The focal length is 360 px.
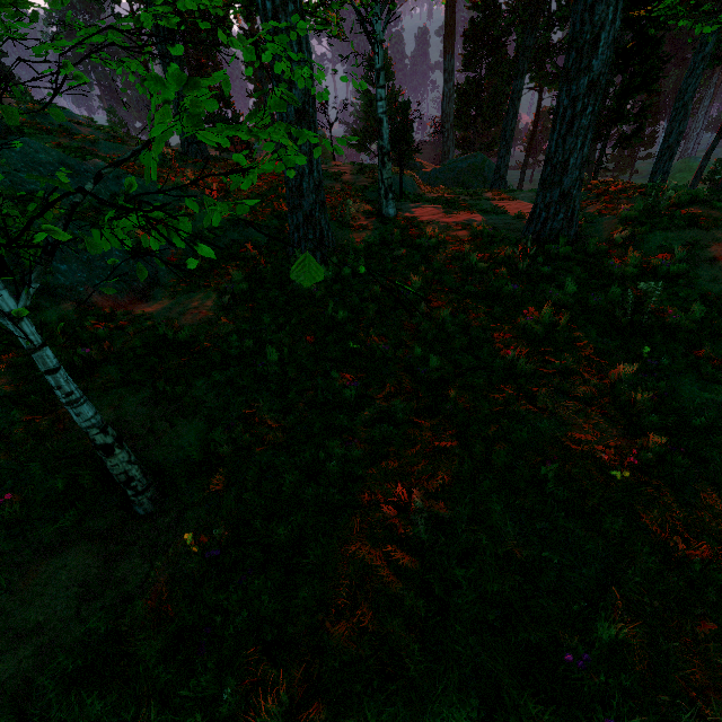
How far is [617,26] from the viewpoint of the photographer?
7184 millimetres

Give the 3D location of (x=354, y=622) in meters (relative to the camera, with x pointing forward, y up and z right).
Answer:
(2.84, -2.05, -0.05)

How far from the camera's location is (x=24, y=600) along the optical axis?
3.11 meters

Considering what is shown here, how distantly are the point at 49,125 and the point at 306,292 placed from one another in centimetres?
1496

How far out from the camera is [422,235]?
10391 mm

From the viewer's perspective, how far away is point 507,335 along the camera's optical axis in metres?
6.04

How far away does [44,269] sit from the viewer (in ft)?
8.43

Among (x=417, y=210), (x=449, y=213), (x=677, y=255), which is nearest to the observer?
(x=677, y=255)

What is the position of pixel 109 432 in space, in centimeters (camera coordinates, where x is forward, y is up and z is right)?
(332, -66, -231)

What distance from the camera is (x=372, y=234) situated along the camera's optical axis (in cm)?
1179

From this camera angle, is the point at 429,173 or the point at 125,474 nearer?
the point at 125,474

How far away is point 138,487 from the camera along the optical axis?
3.64 metres

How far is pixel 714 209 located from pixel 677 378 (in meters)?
7.82

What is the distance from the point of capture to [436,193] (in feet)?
67.7

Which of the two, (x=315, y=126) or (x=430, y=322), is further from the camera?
(x=315, y=126)

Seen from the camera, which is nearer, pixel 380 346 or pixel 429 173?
pixel 380 346

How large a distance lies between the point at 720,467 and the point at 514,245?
728 centimetres

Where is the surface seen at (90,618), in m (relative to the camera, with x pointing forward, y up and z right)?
(2.91, -2.08, -2.18)

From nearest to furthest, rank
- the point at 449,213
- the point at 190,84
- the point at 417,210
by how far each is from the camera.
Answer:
the point at 190,84
the point at 449,213
the point at 417,210

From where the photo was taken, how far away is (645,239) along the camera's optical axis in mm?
8531

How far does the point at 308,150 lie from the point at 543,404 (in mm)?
7363

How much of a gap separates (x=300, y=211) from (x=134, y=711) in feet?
29.1

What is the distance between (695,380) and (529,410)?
2.32 metres
